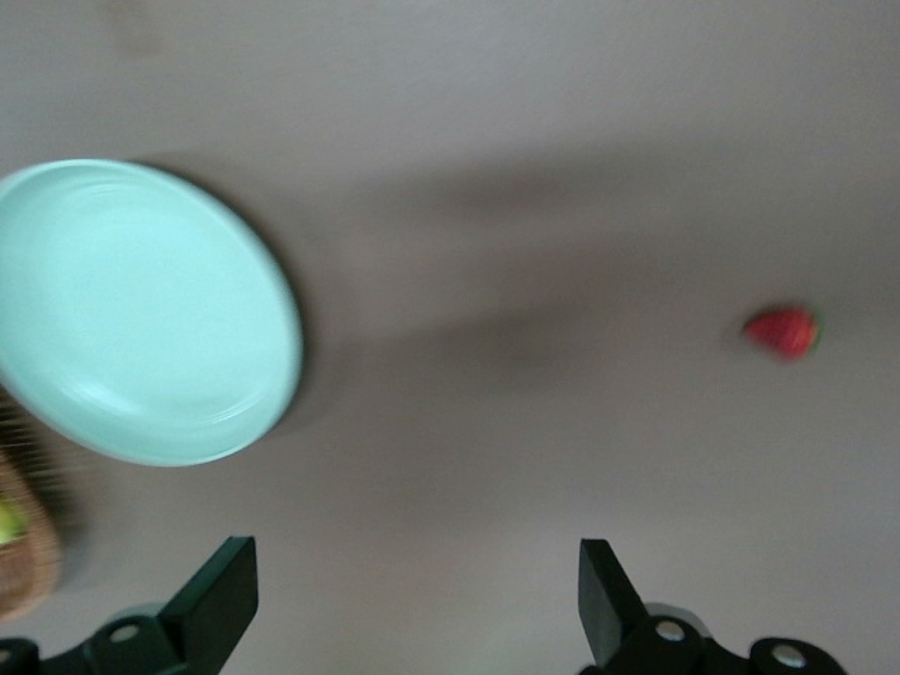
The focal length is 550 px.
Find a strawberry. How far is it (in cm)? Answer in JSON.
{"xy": [781, 332], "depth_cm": 31.1}
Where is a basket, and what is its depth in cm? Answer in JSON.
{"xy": [21, 547], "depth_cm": 42.1}
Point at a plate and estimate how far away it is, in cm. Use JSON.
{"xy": [141, 310], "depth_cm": 34.4}
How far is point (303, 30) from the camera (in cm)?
27.7
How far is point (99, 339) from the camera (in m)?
0.355
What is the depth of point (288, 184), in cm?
31.0
